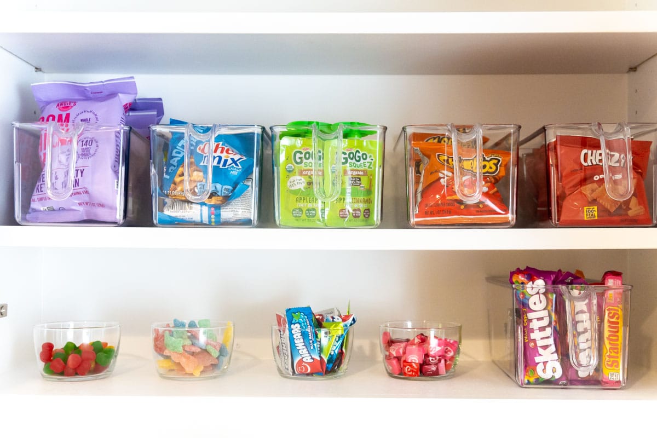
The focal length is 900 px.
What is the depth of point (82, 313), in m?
1.327
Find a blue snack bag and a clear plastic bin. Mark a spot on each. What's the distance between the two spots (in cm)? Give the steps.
Blue snack bag: pixel (199, 170), depth ≈ 114.0 cm
Clear plastic bin: pixel (560, 333), depth ≈ 113.2 cm
Difference in the image plane ≈ 50.0 cm
Depth difference = 114.0 - 113.2 = 0.8 cm
Straight-line distance = sqrt(difference in the image plane^2 + depth difference^2) = sqrt(50.0^2 + 0.8^2) = 50.0 cm
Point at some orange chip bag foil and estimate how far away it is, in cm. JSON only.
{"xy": [443, 184], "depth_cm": 113.6}
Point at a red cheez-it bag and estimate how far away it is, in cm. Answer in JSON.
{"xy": [591, 186], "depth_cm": 112.7}
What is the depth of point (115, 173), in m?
1.150
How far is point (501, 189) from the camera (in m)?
1.147
